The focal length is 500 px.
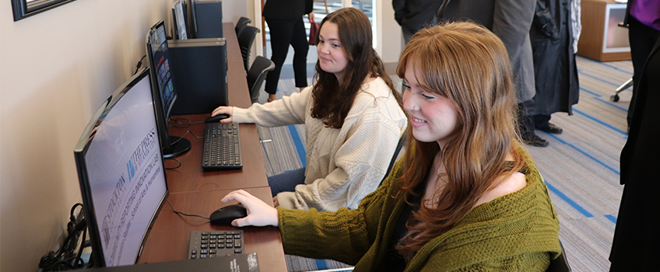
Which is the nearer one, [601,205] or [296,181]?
[296,181]

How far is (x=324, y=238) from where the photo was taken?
1379 mm

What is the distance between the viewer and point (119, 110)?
92 cm

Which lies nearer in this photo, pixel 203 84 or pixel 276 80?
pixel 203 84

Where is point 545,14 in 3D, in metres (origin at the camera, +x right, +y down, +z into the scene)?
(1.38, -0.78, 3.17)

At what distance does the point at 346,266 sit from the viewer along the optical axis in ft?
7.46

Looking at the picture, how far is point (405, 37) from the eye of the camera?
4449 mm

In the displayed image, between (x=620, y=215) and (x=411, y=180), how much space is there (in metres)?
0.81

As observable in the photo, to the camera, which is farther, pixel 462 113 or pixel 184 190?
pixel 184 190

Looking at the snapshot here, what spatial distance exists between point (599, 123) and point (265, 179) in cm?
336

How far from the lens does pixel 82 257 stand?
1.17 m

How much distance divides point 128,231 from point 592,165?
3075 mm

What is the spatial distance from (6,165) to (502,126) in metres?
0.97

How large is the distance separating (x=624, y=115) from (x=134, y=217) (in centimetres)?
427

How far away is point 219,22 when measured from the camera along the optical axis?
3787mm

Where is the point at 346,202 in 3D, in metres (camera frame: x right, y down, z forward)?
(0.06, 0.23, 1.73)

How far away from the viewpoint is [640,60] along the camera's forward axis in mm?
3361

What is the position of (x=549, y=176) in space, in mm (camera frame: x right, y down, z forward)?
(1366, 249, 3096)

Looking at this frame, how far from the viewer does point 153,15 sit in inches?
113

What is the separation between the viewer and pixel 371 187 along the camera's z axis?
5.68ft

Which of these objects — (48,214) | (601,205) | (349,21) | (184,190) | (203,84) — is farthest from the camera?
(601,205)

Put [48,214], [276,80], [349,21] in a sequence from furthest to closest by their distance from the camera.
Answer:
1. [276,80]
2. [349,21]
3. [48,214]

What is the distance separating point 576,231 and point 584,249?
0.16m
